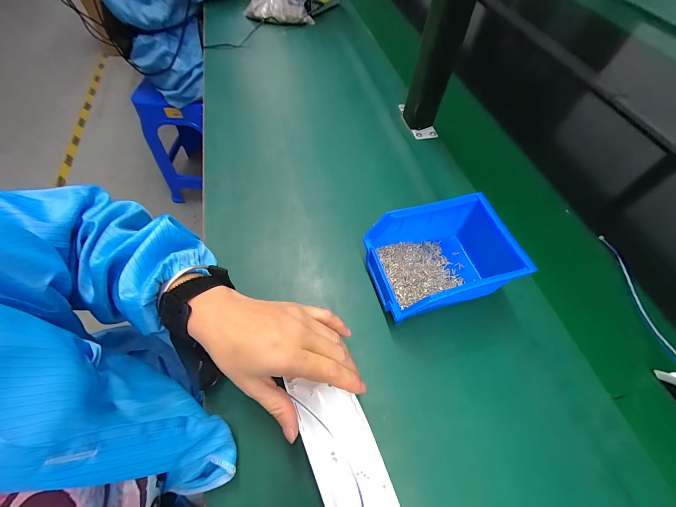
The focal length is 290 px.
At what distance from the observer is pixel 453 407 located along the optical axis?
0.286 meters

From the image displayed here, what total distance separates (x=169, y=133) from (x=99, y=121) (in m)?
0.768

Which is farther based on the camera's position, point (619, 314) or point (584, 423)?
point (619, 314)

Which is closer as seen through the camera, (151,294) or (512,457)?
(151,294)

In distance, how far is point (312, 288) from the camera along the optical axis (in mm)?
338

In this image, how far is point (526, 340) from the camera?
313 millimetres

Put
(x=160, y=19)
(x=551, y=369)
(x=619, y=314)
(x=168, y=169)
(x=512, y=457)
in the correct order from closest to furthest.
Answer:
1. (x=512, y=457)
2. (x=551, y=369)
3. (x=619, y=314)
4. (x=160, y=19)
5. (x=168, y=169)

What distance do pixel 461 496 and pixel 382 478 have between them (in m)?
0.075

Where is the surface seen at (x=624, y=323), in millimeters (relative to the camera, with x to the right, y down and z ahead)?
(339, 83, 339)

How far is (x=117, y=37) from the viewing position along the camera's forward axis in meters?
0.840

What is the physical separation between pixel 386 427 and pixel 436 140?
1.453 ft

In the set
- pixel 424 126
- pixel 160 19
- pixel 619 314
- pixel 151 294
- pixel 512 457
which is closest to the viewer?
pixel 151 294

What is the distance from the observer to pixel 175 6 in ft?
2.376

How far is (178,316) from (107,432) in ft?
0.286

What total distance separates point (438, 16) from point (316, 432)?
521 mm

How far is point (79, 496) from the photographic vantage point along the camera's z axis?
0.562 ft

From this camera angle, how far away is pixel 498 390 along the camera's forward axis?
0.292 meters

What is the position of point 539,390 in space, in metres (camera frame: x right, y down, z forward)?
(0.203, 0.138, 0.290)

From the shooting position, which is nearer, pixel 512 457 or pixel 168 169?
pixel 512 457

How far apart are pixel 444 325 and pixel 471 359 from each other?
4.3 centimetres

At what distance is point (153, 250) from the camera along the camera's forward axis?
0.827 feet

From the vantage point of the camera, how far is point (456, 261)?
1.177 ft

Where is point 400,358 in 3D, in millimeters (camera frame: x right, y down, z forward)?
(67, 112, 306)
